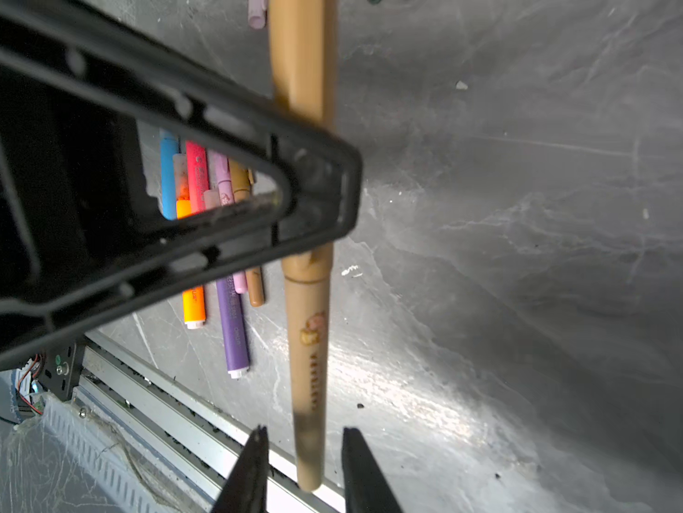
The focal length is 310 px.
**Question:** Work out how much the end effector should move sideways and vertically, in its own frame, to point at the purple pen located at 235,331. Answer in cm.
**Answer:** To line the gripper up with the purple pen located at 235,331 in its own frame, it should move 4.4 centimeters left and 5.2 centimeters down.

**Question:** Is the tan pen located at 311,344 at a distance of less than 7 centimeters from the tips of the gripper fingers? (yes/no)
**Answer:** Yes

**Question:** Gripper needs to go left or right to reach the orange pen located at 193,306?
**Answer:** Left for the orange pen located at 193,306.

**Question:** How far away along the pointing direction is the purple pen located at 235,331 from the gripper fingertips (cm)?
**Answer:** Something like 11.9 centimeters.

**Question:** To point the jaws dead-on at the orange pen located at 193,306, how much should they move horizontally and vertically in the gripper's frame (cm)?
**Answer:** To line the gripper up with the orange pen located at 193,306 in its own frame, it should move 8.2 centimeters left and 4.8 centimeters down.

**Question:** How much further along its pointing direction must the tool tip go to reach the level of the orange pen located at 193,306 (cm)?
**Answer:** The orange pen located at 193,306: 14.4 centimeters.

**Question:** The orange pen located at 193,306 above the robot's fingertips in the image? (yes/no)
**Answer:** Yes.

